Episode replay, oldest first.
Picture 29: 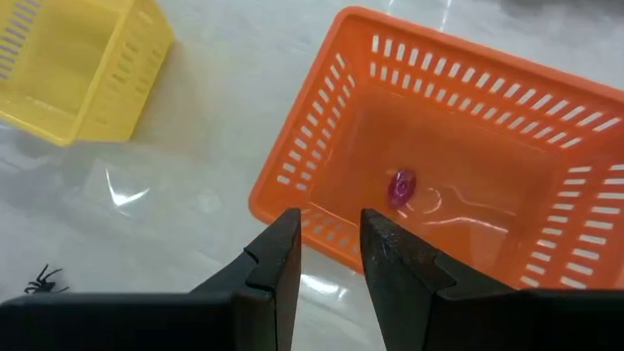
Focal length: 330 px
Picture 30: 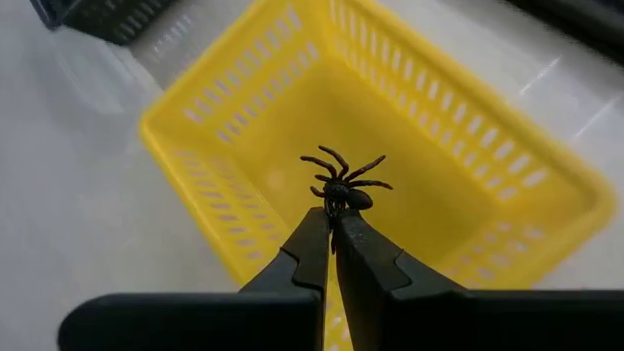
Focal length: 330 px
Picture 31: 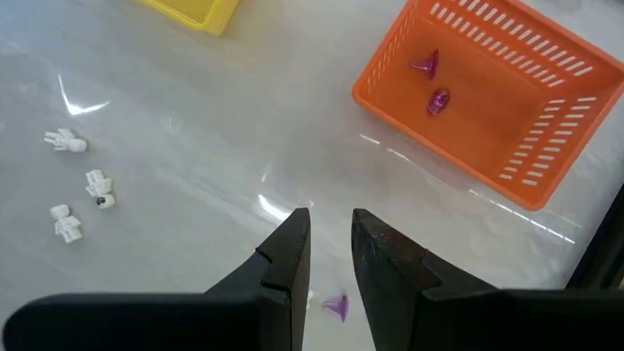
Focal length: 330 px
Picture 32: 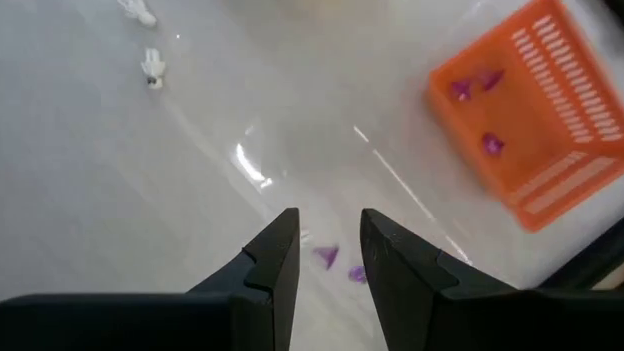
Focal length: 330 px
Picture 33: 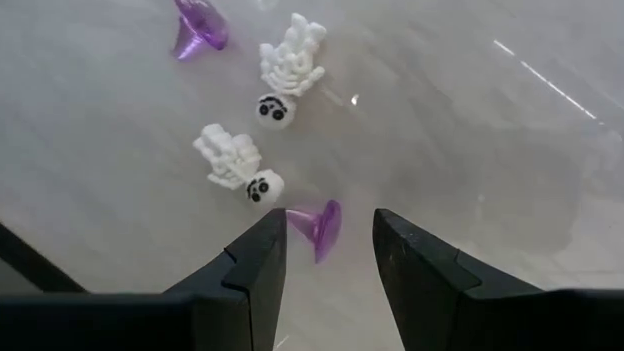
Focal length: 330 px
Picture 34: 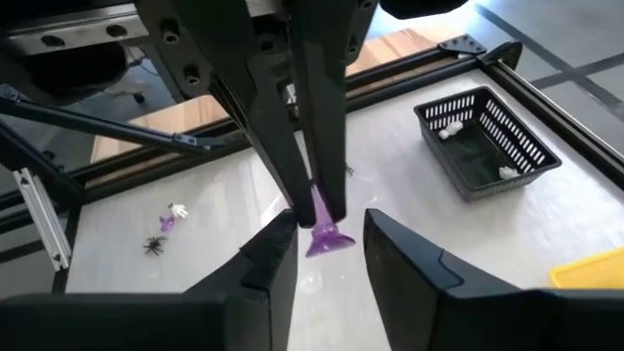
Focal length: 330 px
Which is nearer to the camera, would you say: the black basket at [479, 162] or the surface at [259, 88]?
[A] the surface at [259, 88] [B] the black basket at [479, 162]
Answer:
A
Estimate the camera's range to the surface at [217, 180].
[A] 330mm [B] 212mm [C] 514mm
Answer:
C
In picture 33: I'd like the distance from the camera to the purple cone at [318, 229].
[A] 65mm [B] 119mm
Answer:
B
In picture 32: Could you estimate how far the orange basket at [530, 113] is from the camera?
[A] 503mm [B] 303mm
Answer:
B
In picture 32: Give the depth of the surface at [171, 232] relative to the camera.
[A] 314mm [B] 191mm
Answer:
A
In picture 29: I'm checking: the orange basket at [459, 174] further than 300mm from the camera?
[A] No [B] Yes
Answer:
A
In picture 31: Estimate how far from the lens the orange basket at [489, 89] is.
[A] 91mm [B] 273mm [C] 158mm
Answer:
B
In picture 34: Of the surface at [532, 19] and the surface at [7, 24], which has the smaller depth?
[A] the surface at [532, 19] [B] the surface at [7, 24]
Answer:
B
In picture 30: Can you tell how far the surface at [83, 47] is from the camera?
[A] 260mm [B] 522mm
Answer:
A
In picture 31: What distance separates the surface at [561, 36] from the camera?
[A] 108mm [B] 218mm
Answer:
B
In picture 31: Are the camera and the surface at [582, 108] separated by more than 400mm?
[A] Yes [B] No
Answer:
B
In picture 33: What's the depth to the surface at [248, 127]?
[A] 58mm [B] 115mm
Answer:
B
